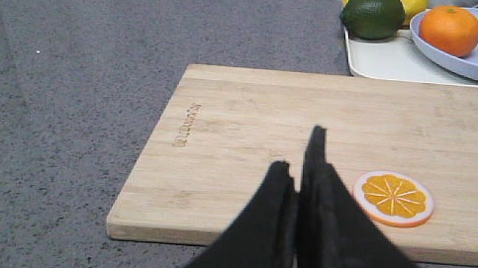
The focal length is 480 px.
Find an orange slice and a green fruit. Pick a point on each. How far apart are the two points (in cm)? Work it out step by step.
Orange slice: at (395, 200), depth ≈ 35.2 cm
Green fruit: at (372, 15), depth ≈ 63.8 cm
Offset in the image plane ≈ 17.8 cm
Depth offset = 63.8 - 35.2 = 28.6 cm
Distance = sqrt(offset in the image plane^2 + depth offset^2) = sqrt(17.8^2 + 28.6^2) = 33.7 cm
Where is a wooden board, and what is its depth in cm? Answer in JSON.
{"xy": [230, 121], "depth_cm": 43.4}
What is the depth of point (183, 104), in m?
0.453
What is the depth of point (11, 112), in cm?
44.9
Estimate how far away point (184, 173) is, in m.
0.365
